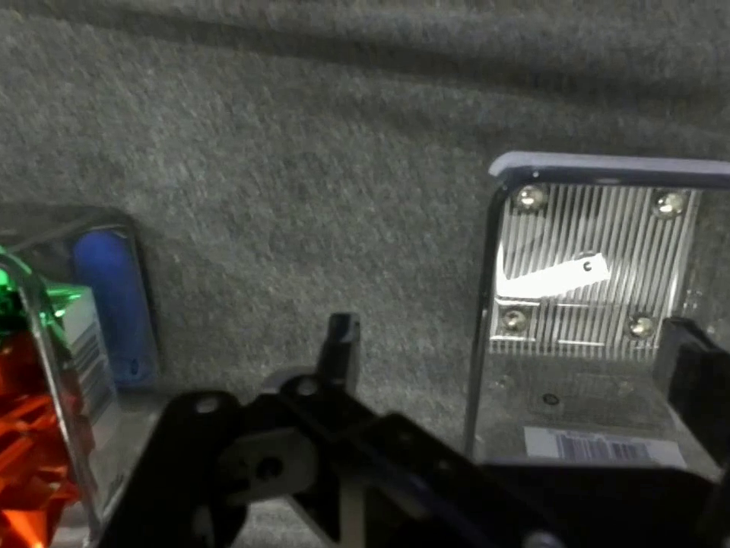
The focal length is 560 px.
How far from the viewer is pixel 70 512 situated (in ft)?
0.643

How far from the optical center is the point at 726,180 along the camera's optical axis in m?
0.188

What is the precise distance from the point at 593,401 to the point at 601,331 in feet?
0.117

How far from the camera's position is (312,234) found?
220mm

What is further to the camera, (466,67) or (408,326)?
(408,326)

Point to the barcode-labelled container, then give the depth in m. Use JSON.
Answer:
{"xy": [599, 373], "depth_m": 0.229}

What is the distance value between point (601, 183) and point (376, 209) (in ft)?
0.273

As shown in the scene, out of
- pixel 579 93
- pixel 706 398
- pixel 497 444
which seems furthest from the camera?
pixel 497 444

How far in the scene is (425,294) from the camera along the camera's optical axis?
22.4 centimetres

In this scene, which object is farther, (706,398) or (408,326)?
(408,326)

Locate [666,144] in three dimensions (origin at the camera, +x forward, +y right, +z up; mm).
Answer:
(192, 108, 46)

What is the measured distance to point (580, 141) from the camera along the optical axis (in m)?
0.195

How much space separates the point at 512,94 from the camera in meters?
0.191

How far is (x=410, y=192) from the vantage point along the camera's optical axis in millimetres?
209

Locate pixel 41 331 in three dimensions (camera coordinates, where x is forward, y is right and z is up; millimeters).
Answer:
(167, -92, -16)

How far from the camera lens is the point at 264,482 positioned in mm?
115

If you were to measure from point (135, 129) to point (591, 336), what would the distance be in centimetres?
19.3

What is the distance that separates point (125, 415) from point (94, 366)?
0.072 meters
